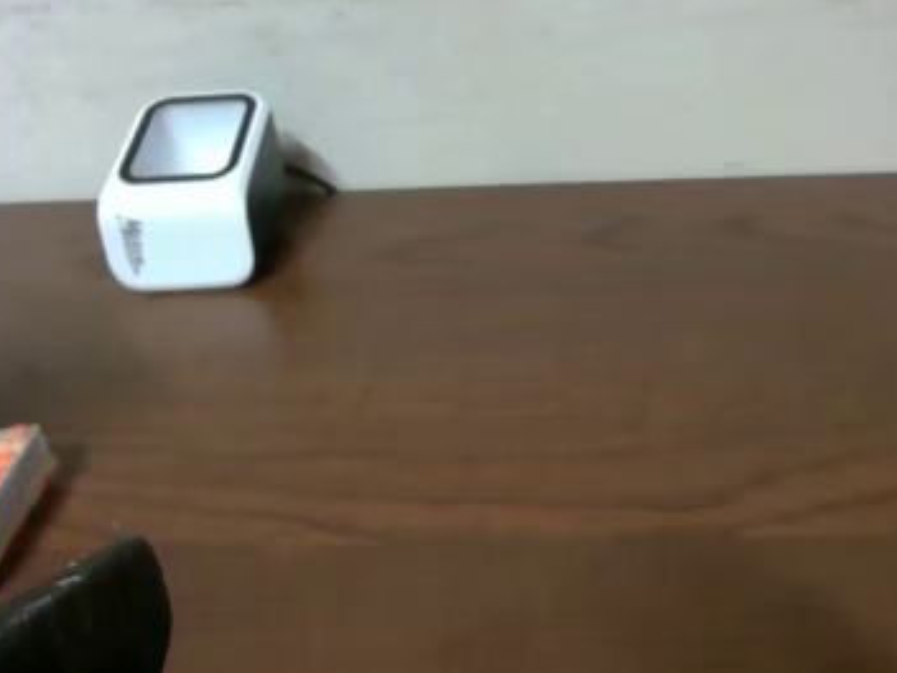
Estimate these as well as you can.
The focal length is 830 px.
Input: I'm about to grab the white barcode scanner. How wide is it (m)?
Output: about 0.102 m
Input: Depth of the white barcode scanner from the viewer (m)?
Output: about 0.473 m
